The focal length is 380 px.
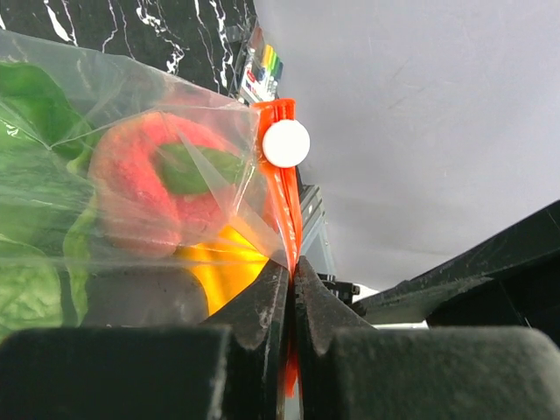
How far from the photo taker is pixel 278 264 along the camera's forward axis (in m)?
0.127

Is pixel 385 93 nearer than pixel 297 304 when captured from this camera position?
No

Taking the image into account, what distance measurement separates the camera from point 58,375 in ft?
0.106

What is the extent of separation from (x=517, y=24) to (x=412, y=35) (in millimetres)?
137

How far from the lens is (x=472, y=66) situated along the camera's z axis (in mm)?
542

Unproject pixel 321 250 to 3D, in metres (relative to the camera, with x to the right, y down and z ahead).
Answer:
(0.090, 0.087, 0.810)

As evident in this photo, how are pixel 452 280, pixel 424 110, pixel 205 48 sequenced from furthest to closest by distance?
pixel 424 110 → pixel 205 48 → pixel 452 280

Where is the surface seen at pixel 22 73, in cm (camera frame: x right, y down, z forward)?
(-20.0, -10.6, 30.0)

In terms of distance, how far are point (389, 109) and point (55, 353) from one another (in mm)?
654

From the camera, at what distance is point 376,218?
29.93 inches

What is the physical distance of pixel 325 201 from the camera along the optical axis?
0.790 meters

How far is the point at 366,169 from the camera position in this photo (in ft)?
2.321

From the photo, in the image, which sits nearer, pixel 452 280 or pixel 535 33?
pixel 452 280

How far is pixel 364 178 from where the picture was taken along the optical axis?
28.28 inches

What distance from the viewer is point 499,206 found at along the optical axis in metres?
0.640

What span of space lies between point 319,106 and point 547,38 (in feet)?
1.134

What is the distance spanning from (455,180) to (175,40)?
1.625ft

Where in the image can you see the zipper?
[285, 197]
